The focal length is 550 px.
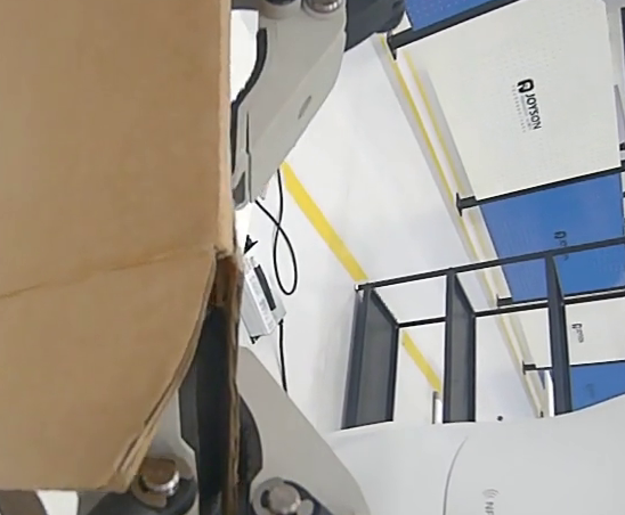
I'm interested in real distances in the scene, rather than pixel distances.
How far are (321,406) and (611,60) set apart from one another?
269.1 cm

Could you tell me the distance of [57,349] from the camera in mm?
82

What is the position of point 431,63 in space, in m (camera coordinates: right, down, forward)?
(0.690, -1.132, 3.583)

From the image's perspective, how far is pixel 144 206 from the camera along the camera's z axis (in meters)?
0.086

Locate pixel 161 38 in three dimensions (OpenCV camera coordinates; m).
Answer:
(-0.026, -0.037, 0.097)

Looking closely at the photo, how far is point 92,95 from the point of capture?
0.099m

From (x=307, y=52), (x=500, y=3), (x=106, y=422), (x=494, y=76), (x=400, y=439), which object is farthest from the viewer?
(x=494, y=76)

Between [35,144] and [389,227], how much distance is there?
2782 mm

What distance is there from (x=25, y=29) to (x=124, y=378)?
81 millimetres

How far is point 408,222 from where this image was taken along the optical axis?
3.149 m

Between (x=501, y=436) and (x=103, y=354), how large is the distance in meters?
0.490

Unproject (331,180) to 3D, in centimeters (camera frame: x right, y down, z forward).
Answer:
(7.1, -30.5, 233.4)

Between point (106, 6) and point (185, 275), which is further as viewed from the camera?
point (106, 6)

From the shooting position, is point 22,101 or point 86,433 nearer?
point 86,433

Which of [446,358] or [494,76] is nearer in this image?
[446,358]

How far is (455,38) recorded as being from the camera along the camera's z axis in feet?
11.350

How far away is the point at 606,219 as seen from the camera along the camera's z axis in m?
4.004

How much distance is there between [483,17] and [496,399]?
235.5 centimetres

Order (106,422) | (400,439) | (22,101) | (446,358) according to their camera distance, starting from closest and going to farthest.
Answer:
1. (106,422)
2. (22,101)
3. (400,439)
4. (446,358)

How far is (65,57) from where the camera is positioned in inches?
4.13

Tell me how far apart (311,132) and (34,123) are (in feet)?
7.224

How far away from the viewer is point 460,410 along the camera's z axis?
1.967m

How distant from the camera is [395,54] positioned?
3.394 metres
